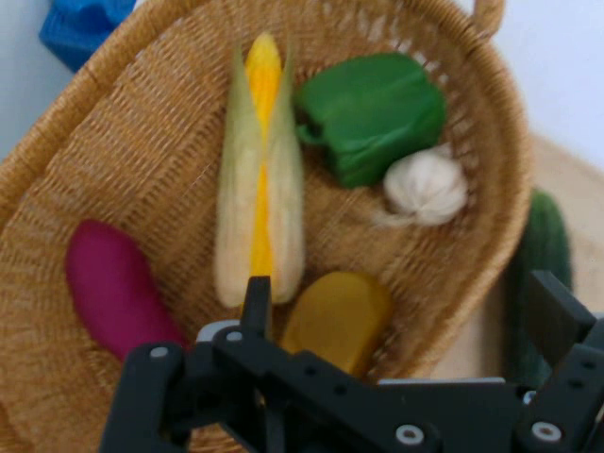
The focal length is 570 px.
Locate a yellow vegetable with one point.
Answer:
[337,320]

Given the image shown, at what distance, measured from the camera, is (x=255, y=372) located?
0.121 metres

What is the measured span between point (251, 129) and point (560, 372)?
259mm

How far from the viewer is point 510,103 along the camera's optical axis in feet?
1.040

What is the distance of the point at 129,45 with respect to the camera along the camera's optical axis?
0.369 m

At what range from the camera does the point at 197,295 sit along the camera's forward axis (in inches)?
14.62

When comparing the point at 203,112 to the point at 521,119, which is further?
the point at 203,112

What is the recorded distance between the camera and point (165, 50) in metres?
0.385

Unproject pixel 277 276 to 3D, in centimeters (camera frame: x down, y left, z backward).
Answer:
(2.8, 1.4, -32.2)

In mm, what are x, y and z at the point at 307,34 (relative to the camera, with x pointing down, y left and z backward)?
(-134, -3, -401)

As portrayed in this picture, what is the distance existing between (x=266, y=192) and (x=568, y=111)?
214 millimetres

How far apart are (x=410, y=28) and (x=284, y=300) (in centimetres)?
19.2

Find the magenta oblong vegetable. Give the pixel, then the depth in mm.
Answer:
(112, 288), 341 mm

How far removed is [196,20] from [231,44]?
28mm

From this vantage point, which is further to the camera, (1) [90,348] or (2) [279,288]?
(1) [90,348]

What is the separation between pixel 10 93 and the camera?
484 mm

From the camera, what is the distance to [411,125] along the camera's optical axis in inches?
13.02

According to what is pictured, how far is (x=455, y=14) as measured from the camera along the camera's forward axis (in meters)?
0.337

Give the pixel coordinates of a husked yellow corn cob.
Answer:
(259, 179)

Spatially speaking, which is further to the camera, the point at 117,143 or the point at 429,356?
the point at 117,143
